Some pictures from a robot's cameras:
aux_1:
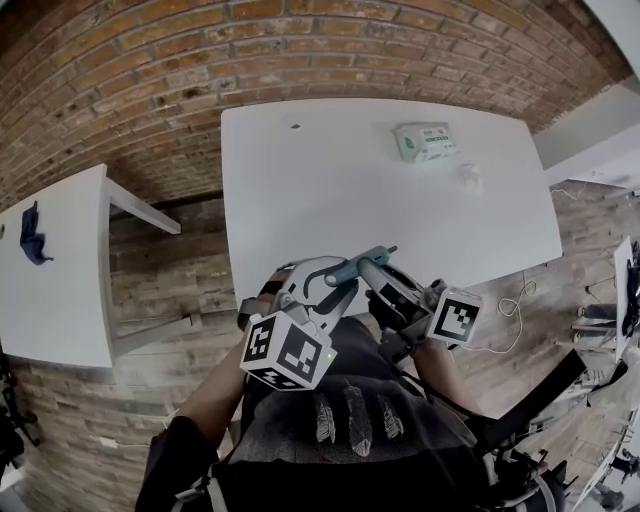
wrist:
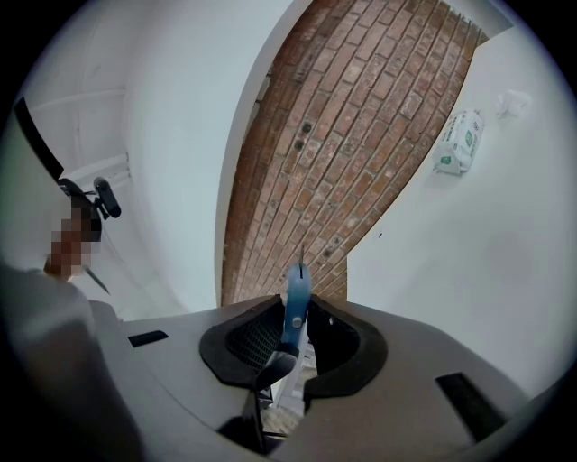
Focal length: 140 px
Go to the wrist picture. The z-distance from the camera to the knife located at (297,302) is 9.8cm.
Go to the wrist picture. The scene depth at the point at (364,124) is 37.0cm.
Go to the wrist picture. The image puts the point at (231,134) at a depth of 40.8cm.
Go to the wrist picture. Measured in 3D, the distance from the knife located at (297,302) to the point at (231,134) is 55.6cm.
